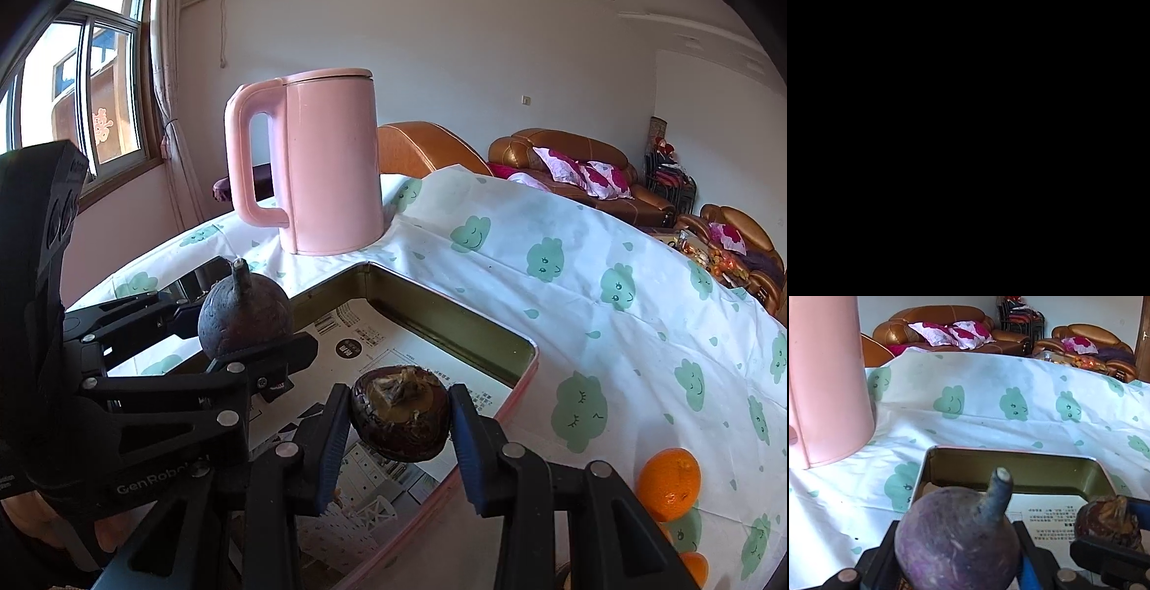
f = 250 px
Q: Guess how far the round purple fruit @ [956, 552] is from the lens. In centimetres, please. Digits only.
A: 7.3
Q: What depth would a depth sensor at the camera report for the pink kettle @ [808, 363]? In centimetres, please. Digits only.
A: 19.6
Q: Please tell me the depth of the point at [1018, 298] as seen from the camera. In centimetres, please. Digits only.
A: 375.3
Q: Need the farther of the point at [1073, 389] and the point at [1103, 329] from the camera.
A: point at [1103, 329]
Q: Estimate the distance between the camera and the point at [949, 553]. In centimetres, please. Digits only.
A: 7.3
